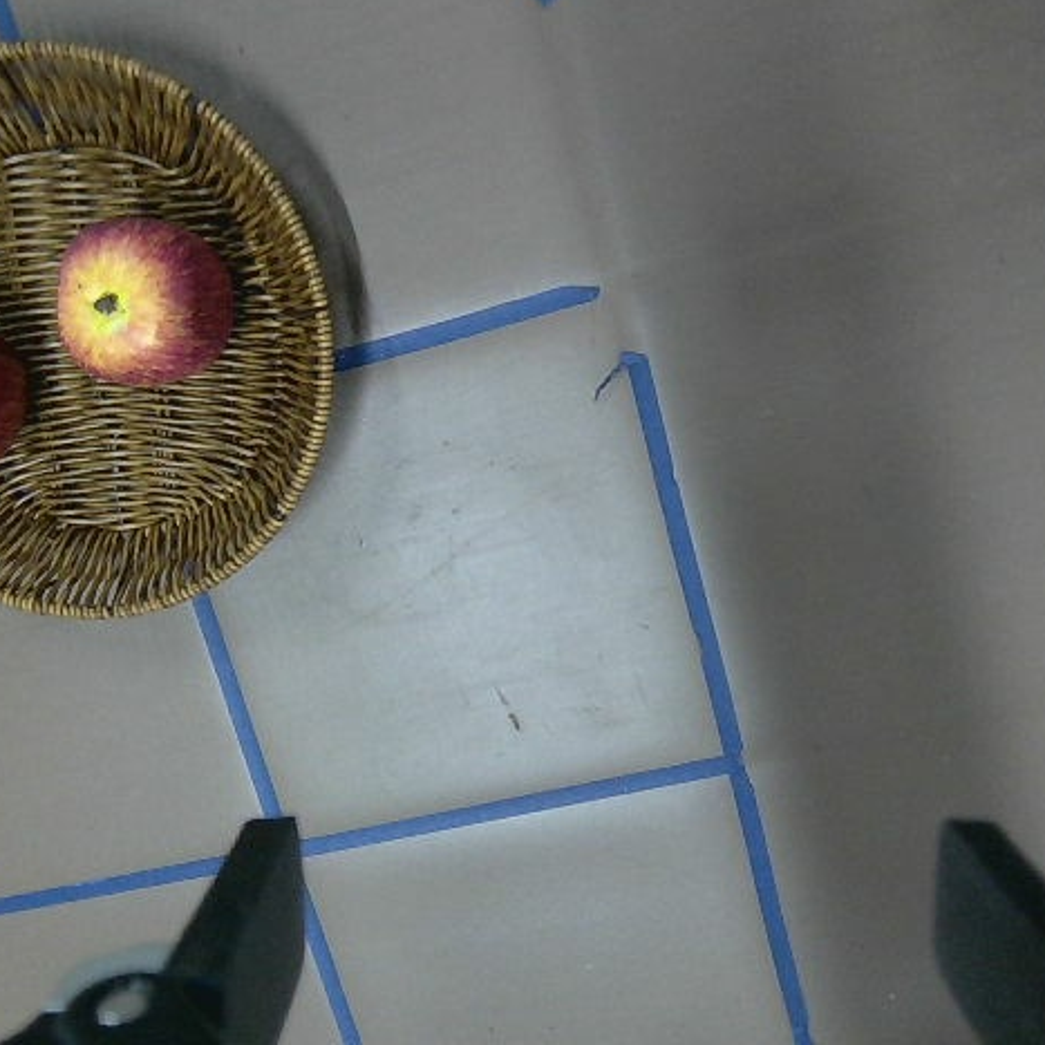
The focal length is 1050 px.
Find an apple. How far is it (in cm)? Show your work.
Pixel: (144, 285)
Opposite edges: (59, 300), (231, 300)
Apparent span = 231 - 59 = 172 px
True span ≈ 6.8 cm
Distance = focal length · true span / apparent span = 1050 · 6.8 / 172 = 41.5 cm
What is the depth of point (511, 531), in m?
0.49
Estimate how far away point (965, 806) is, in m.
0.50
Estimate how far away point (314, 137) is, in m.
0.46
